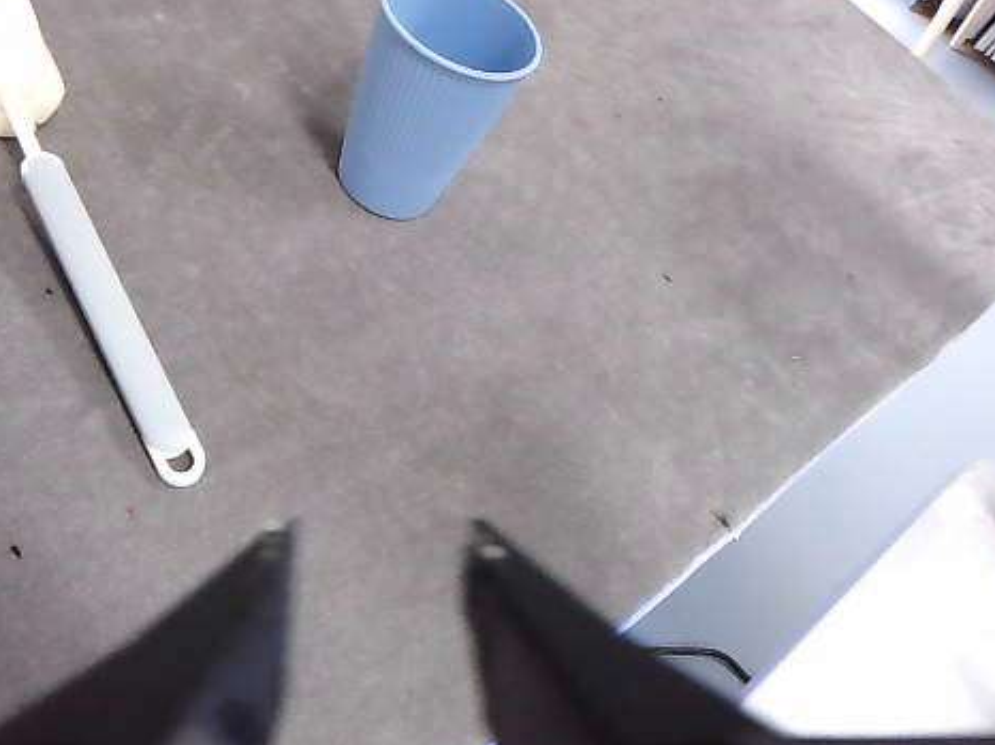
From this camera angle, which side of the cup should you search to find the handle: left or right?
left
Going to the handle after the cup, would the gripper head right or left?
left
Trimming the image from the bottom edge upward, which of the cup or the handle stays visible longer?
the cup
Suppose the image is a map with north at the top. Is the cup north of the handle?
yes
